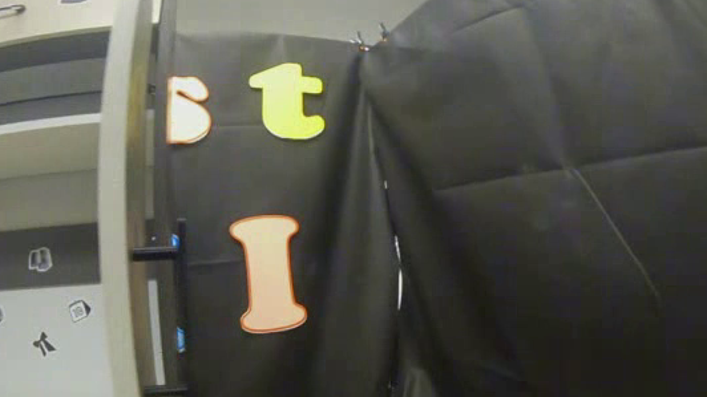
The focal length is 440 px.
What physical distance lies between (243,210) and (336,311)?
14.40 inches

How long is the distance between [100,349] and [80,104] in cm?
50.6

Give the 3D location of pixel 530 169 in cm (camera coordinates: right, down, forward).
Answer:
(29.3, -7.1, 67.1)

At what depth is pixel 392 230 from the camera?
1.086m

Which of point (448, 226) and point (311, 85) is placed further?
point (311, 85)

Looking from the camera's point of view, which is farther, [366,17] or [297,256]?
[366,17]

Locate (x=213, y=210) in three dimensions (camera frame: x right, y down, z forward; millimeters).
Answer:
(-327, 24, 970)

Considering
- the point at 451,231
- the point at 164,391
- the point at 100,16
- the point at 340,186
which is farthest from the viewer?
the point at 340,186

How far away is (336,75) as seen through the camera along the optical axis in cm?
123.0

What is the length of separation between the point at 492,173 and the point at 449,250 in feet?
0.700

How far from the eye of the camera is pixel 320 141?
3.738 feet

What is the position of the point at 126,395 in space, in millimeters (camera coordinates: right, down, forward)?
(-115, 110, 172)

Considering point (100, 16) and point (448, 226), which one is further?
point (448, 226)

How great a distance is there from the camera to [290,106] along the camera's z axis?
1.137 metres

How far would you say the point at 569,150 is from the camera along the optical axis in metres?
0.603

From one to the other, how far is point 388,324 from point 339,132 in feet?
1.946

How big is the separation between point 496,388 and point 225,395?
620mm

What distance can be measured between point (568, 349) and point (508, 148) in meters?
0.385

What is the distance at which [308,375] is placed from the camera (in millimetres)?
964

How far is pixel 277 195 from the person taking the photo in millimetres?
1047

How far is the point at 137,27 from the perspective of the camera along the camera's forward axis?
0.228 metres

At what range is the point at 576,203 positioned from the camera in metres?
0.586

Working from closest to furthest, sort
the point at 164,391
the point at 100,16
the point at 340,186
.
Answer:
the point at 164,391 → the point at 100,16 → the point at 340,186
